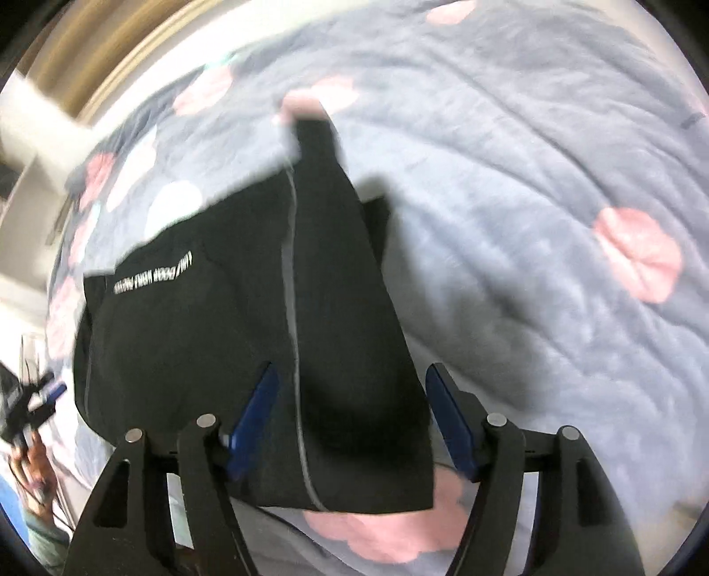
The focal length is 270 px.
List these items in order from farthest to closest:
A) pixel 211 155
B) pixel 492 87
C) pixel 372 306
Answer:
1. pixel 211 155
2. pixel 492 87
3. pixel 372 306

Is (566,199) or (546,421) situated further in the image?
(566,199)

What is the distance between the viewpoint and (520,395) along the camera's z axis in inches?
7.76

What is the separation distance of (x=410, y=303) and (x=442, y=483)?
0.167 meters

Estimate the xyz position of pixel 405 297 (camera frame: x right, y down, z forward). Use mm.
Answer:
(48, 1, 250)

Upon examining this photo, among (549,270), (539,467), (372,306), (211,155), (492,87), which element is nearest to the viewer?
(539,467)

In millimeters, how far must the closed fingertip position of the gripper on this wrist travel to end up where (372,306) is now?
54

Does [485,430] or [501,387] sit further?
[501,387]

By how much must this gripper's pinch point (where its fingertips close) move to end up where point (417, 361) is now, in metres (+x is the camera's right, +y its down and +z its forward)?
(0.055, 0.021, 0.106)

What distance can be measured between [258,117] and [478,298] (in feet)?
1.593

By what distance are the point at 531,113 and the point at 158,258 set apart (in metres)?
0.510

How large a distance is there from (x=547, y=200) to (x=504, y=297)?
128mm

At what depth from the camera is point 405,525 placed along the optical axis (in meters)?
0.170

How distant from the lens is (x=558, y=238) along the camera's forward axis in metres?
0.216

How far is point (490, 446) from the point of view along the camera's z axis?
6.4 cm

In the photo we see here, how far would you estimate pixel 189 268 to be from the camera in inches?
9.05

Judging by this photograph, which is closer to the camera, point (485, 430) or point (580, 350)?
point (485, 430)

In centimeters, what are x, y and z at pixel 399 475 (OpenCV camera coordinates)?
(2.7, 10.8, 13.8)

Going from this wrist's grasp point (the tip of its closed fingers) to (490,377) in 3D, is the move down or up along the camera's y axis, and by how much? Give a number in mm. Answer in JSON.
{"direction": "down", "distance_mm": 34}

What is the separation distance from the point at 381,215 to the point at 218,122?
1.554 ft

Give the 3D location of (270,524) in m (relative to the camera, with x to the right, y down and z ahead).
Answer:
(-0.082, 0.227, 0.193)

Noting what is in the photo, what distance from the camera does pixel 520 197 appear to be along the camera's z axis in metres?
0.240

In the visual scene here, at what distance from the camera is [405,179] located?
281 millimetres

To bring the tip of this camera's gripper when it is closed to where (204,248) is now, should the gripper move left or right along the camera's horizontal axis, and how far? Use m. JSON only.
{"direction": "left", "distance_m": 0.143}

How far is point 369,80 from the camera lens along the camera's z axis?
35.8cm

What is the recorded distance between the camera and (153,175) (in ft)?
1.559

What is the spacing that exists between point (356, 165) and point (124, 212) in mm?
579
